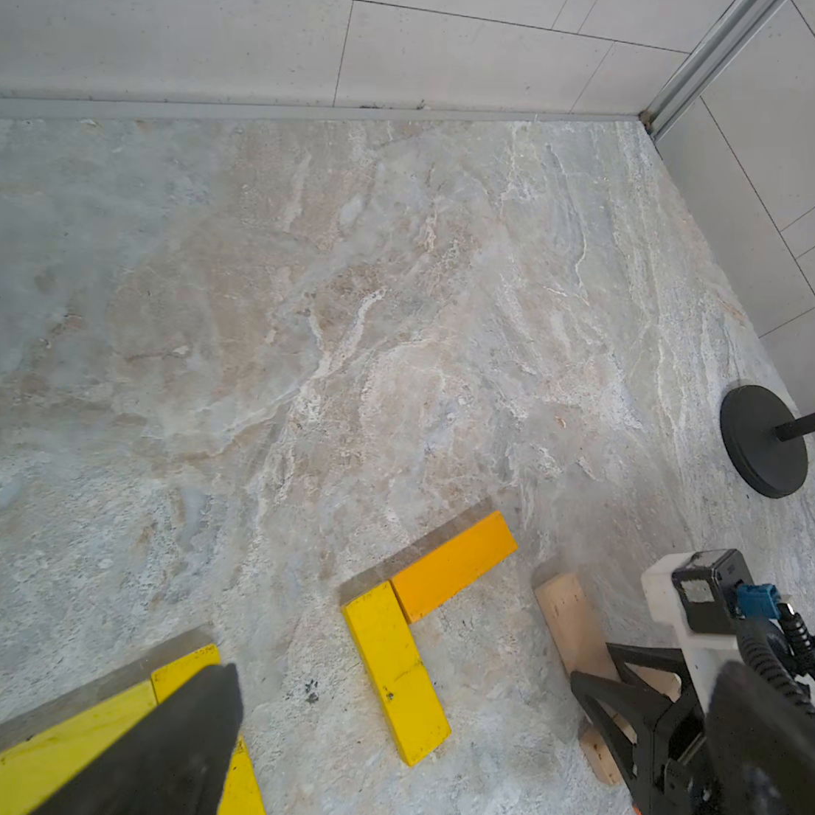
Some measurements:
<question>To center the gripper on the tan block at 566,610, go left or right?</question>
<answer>right</answer>
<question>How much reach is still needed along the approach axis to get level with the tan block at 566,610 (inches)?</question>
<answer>approximately 7 inches</answer>
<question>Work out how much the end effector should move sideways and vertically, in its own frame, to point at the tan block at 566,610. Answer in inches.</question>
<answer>3 inches right, then 7 inches down</answer>
